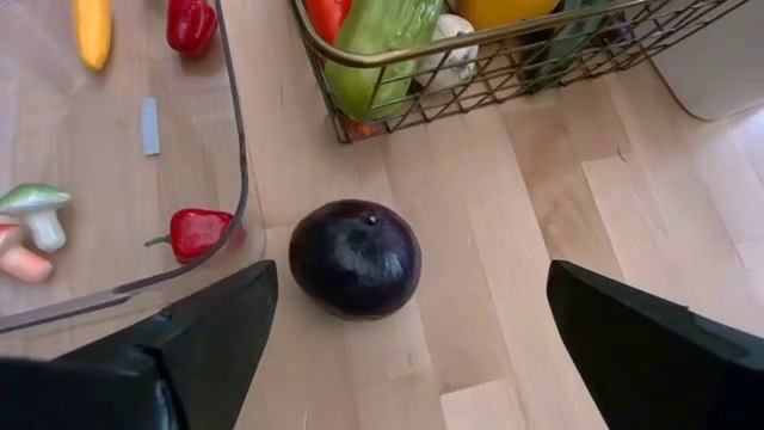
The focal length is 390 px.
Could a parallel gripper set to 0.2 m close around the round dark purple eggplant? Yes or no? yes
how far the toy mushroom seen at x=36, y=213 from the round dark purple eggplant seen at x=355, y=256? about 0.171 m
